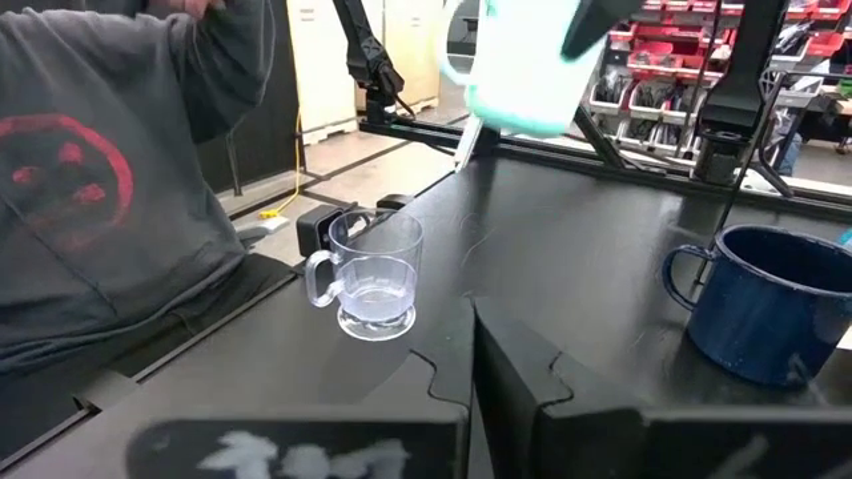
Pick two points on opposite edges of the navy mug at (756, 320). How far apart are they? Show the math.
Physical size ~ 12.6 cm
Endpoints: (756, 226), (756, 383)
Size in the image = 383 - 226 = 157 px
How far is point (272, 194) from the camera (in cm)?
256.0
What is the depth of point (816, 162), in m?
2.10
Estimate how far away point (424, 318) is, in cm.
37.3
